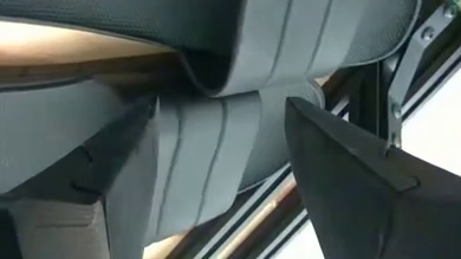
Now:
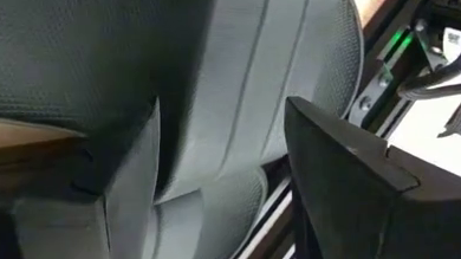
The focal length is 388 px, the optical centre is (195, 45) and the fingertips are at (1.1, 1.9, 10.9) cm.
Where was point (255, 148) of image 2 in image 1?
[302, 62]
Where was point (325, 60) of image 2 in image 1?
out of view
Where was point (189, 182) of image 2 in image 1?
[242, 85]
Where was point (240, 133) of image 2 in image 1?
[286, 48]
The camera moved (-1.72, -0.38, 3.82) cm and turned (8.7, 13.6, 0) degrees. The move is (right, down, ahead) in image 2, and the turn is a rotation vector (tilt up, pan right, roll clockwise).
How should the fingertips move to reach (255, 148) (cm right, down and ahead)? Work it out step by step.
In image 1: (302, 62)
Lens distortion: small
With the camera's turn undone = (302, 62) rotated by (-8.7, -13.6, 0) degrees = (208, 120)
Shift in x = 208 - 255 = -47 px
Pixels from centre = 208 - 195 = 13 px
Depth = (focal length * move right - pixels from centre * move ahead) / shift = (388 * (-1.72) - 13 * 3.82) / (-47) = (-667.36 - 49.66) / (-47) = -717.02 / (-47) = 15.3 cm
Right of the camera = (x - centre x) * depth / focal length = (255 - 195) * 15.3 / 388 = 2.4 cm
Down from the camera = (y - centre y) * depth / focal length = (148 - 45) * 15.3 / 388 = 4.1 cm
From the fingertips = (right, down, depth) - fingertips = (2.4, 4.1, 15.3) - (1.1, 1.9, 10.9) = (1.3, 2.2, 4.4) cm
If I closed now, would that point be between the fingertips? no
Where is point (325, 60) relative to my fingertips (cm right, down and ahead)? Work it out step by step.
In image 1: out of view, so can't triangulate
Estimated depth ~ 17.6 cm
Right of the camera = (x - centre x) * depth / focal length = (325 - 195) * 17.6 / 388 = 5.9 cm
Down from the camera = (y - centre y) * depth / focal length = (60 - 45) * 17.6 / 388 = 0.7 cm
From the fingertips = (right, down, depth) - fingertips = (5.9, 0.7, 17.6) - (1.1, 1.9, 10.9) = (4.8, -1.2, 6.7) cm
If I closed now, would that point be between the fingertips? no
